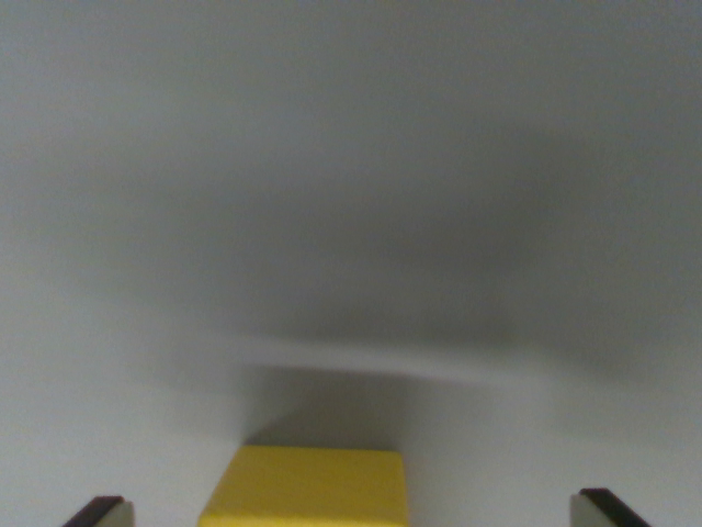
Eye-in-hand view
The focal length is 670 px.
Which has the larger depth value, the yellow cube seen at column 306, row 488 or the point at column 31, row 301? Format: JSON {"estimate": "point at column 31, row 301"}
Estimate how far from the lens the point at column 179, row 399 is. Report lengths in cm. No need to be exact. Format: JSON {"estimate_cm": 18}
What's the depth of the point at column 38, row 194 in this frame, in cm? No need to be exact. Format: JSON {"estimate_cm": 17}
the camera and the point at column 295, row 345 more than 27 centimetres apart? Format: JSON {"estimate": false}
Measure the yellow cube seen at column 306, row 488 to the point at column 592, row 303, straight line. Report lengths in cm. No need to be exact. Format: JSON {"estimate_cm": 9}
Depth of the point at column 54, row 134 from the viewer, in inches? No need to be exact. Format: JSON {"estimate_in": 7}
